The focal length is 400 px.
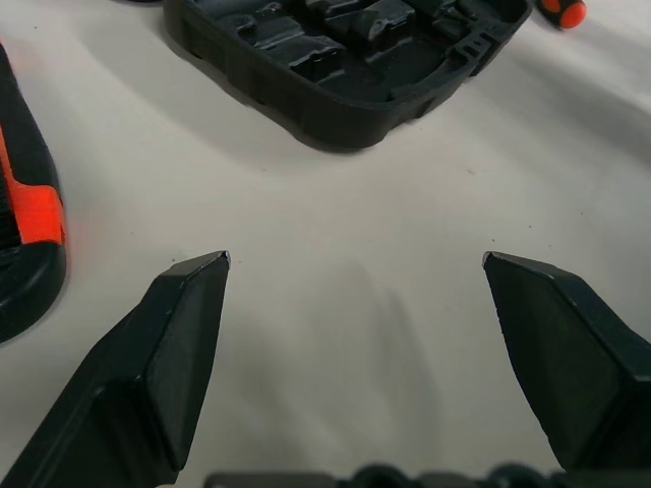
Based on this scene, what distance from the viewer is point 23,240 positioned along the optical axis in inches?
4.31

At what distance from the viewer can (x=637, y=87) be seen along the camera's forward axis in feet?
0.99

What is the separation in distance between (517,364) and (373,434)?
0.150 ft

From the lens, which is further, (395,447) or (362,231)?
(362,231)

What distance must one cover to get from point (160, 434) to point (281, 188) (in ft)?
0.34

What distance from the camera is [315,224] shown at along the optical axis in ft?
0.48

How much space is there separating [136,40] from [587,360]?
0.695 ft

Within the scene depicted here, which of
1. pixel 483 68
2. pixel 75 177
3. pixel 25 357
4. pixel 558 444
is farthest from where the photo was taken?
pixel 483 68

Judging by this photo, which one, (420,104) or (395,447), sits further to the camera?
(420,104)

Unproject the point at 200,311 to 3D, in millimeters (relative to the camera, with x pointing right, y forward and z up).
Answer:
(-25, 80, -13)

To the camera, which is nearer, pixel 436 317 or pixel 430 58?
pixel 436 317

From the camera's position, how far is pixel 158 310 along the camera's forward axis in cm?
6.8

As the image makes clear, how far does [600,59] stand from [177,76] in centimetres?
32.7

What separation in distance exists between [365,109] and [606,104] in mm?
212

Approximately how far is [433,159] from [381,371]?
107 millimetres

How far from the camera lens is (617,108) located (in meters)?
0.27

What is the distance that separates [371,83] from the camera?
0.666 ft

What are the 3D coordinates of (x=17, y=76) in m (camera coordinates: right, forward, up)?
(-0.118, 0.153, 0.065)

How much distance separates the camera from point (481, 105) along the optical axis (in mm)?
225

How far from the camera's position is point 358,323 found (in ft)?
0.42

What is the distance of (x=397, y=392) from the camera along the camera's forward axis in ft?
0.39

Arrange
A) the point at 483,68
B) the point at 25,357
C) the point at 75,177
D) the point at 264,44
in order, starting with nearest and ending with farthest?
the point at 25,357, the point at 75,177, the point at 264,44, the point at 483,68

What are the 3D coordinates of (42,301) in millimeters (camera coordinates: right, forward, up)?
(-75, 106, -15)
